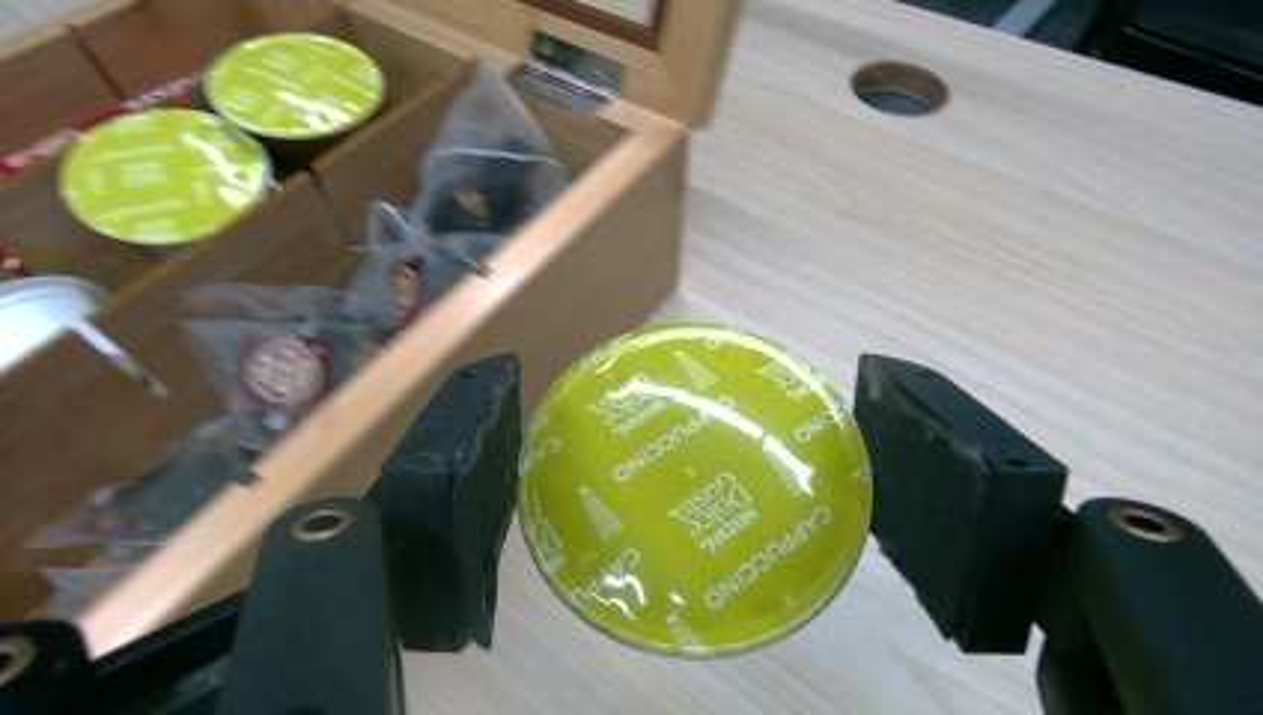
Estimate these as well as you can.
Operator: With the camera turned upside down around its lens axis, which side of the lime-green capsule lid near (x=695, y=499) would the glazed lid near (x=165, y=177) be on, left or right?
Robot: Right
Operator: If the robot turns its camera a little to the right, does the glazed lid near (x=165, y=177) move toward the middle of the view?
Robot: No
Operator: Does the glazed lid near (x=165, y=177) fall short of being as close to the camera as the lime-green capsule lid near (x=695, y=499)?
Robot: Yes
